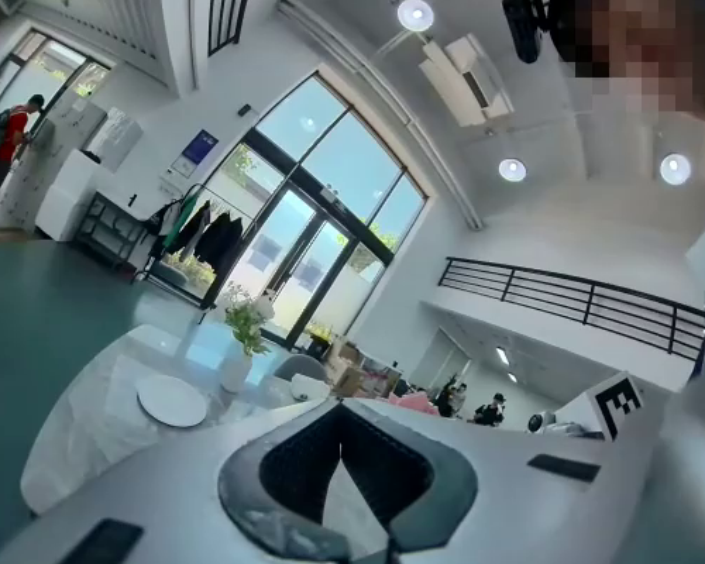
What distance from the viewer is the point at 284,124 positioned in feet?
9.567

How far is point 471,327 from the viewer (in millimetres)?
4881

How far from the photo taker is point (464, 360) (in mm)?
6268

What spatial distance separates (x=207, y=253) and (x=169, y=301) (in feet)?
2.730

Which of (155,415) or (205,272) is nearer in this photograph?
(155,415)

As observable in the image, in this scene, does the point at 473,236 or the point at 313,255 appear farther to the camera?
the point at 473,236

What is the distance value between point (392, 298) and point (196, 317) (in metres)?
3.331

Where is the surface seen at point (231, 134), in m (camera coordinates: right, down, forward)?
(-1.585, -2.027, 2.321)

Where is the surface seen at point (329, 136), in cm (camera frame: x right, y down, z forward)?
(-37.2, -255.9, 333.2)

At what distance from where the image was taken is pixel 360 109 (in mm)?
3375

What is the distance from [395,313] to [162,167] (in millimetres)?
4495

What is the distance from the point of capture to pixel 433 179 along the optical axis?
421.8 centimetres

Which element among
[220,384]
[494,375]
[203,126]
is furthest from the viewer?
[494,375]

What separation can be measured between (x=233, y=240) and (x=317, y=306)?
1790mm

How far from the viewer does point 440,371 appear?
5.594m

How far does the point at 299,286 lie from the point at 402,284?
2.026 metres

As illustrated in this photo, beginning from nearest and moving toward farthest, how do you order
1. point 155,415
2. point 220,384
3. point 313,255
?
point 155,415, point 220,384, point 313,255

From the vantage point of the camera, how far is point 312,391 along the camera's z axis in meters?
0.715

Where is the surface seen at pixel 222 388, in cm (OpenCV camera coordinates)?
(-36.2, 29.6, 49.0)

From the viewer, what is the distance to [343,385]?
10.209ft

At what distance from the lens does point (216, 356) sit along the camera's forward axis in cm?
62.9

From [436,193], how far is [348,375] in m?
4.015
